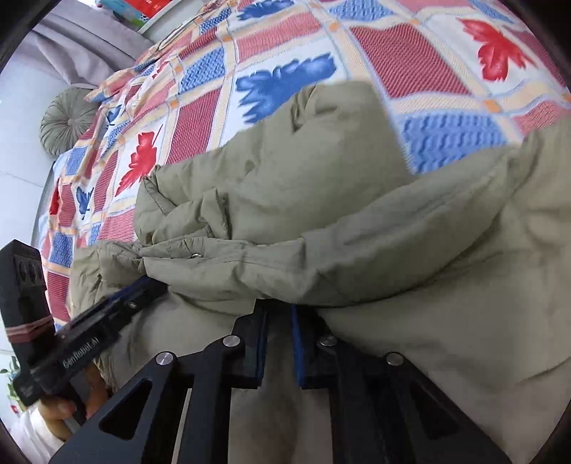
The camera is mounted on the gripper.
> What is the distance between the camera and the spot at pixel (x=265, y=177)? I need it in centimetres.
approx. 12.1 centimetres
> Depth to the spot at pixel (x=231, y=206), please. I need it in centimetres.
approx. 13.5 centimetres
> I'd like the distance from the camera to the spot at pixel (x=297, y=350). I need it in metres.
approx. 0.077 metres
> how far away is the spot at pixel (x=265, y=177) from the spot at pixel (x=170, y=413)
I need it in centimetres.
approx. 12.1 centimetres
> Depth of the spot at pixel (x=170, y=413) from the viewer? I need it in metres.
approx. 0.047 metres
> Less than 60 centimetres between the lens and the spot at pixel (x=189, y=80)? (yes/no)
yes
